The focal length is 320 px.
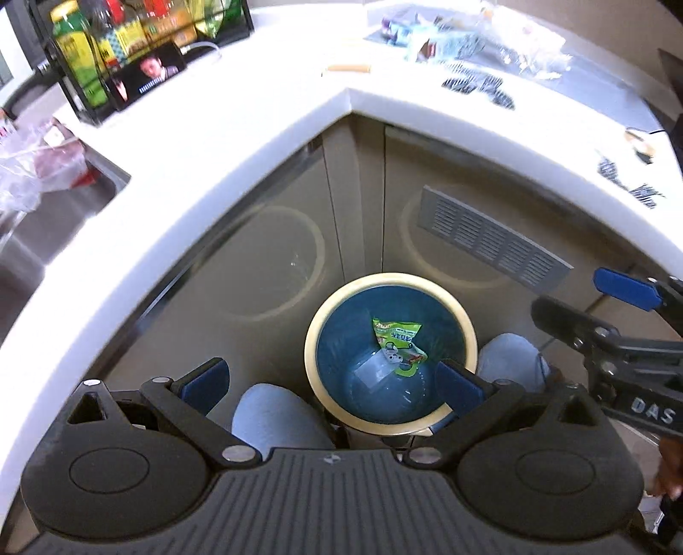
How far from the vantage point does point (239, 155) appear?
10.55 inches

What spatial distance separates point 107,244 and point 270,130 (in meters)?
0.19

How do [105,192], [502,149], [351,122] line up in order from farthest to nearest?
[105,192]
[351,122]
[502,149]

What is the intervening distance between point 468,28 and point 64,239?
79.0 centimetres

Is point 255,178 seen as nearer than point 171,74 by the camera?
Yes

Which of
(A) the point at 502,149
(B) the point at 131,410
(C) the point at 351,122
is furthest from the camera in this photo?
(C) the point at 351,122

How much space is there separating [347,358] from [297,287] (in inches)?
10.34

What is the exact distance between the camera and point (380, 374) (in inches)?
27.22

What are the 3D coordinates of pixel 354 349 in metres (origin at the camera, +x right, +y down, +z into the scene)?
(0.042, 0.138, 0.685)

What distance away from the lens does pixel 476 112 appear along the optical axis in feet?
0.86

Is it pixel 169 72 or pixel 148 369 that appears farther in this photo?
pixel 169 72

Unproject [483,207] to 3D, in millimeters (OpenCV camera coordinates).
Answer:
(187, -99, 364)

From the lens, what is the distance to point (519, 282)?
1.358ft

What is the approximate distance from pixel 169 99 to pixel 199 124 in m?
0.17

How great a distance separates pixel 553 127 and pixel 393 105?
6.89 inches

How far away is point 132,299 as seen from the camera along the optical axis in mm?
236

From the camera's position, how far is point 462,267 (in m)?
0.48

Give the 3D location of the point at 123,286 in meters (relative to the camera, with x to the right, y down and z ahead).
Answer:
(-0.176, 0.000, 0.222)

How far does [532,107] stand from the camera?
249 millimetres

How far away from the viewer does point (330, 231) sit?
48.7 centimetres

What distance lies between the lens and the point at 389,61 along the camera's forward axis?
316 mm

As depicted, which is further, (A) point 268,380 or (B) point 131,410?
(A) point 268,380
